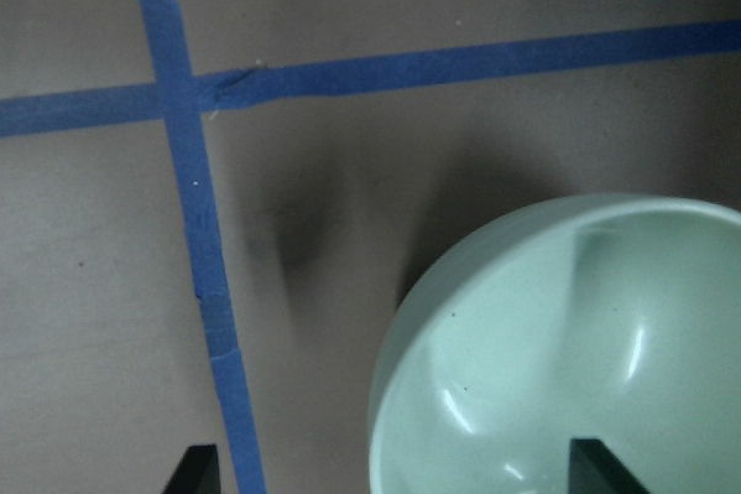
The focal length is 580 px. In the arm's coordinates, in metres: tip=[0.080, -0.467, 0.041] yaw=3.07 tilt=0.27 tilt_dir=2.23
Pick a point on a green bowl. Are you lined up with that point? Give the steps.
Green bowl: pixel (583, 317)
Going straight down, the gripper lands at: (356, 369)
Error right in the picture: about 0.080 m
Error up in the picture: about 0.017 m
Picture right, in the arm's axes = (cos(yaw), sin(yaw)) = (cos(3.07), sin(3.07)) = (-0.997, 0.072)
Picture up, in the arm's axes = (-sin(yaw), cos(yaw)) = (-0.072, -0.997)
Move = error right * picture right + error up * picture up = 0.080 * (-0.997, 0.072) + 0.017 * (-0.072, -0.997) = (-0.081, -0.011) m
Goal = tip + move = (0.080, -0.467) + (-0.081, -0.011) = (-0.001, -0.478) m
Distance to move = sqrt((-0.081)^2 + (-0.011)^2) = 0.082 m
Lined up (within 0.02 m)? 0.082 >= 0.02, so no
